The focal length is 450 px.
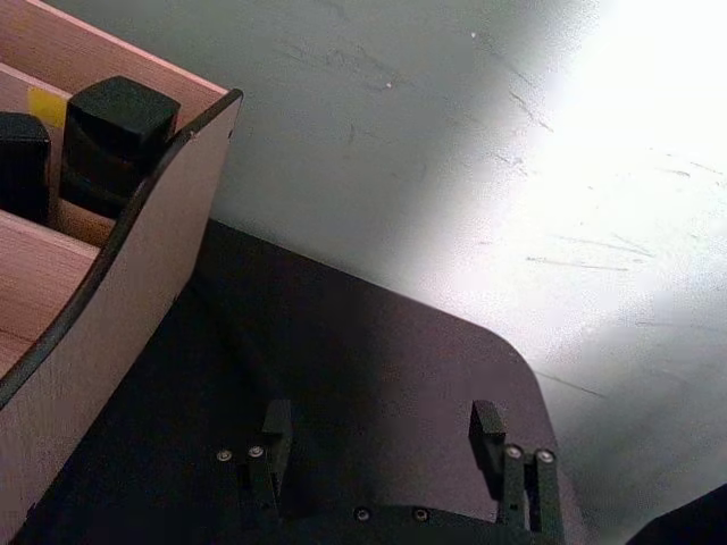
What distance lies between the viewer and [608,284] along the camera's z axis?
406 mm

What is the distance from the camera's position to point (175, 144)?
17.0cm

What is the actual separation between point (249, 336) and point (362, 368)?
8.4cm

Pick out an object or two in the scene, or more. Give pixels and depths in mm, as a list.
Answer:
- box wall (125, 284): 176 mm

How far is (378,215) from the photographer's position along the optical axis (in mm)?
376

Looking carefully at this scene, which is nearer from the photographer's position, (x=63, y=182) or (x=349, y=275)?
(x=63, y=182)

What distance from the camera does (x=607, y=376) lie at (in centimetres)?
48.0

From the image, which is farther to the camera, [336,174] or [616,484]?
[616,484]

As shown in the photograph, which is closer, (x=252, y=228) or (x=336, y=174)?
(x=336, y=174)

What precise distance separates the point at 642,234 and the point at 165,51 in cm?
39.7

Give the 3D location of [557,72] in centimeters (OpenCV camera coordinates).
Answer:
(13.3, -13.6, 30.1)

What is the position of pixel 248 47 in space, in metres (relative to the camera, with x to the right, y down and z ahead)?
(-0.076, -0.153, 0.301)

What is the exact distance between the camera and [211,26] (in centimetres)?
29.5

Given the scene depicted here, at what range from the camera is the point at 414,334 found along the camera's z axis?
0.374 meters

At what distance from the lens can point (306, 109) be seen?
0.325 m

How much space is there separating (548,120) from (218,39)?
0.237m

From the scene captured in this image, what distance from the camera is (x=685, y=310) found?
0.421m

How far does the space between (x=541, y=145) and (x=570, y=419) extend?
353 millimetres
